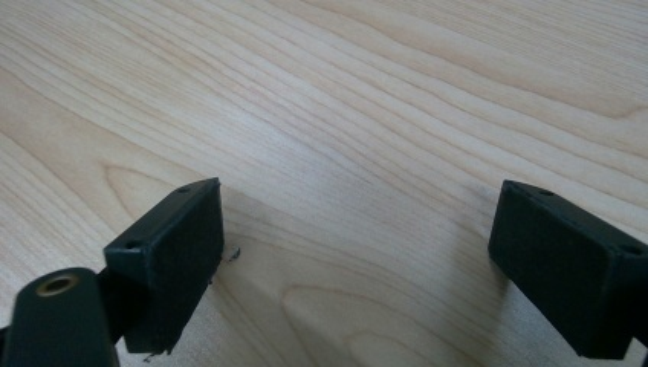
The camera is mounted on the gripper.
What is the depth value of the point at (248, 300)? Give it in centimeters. 9.6 cm
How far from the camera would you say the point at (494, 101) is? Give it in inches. 5.0 in
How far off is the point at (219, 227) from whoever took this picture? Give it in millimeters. 88 mm
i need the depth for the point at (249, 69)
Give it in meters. 0.136 m
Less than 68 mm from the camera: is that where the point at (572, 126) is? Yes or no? no
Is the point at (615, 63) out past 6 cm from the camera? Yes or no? yes
